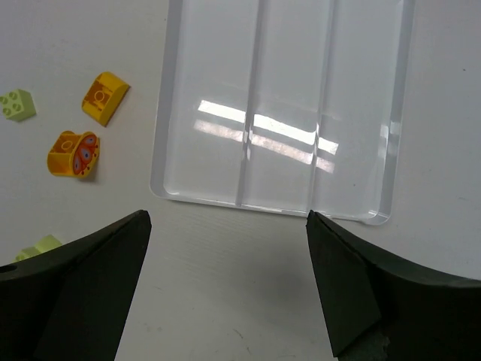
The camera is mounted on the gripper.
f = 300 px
If the image were rotated 180 degrees in its own plane, which side of the yellow-green lego seen at (x=17, y=103) would the translucent orange lego seen at (x=107, y=90) be on, left or right?
=> Left
To pan the camera from the yellow-green lego seen at (x=17, y=103) toward the translucent orange lego seen at (x=107, y=90), which way should it not turn, left or right?
=> Left
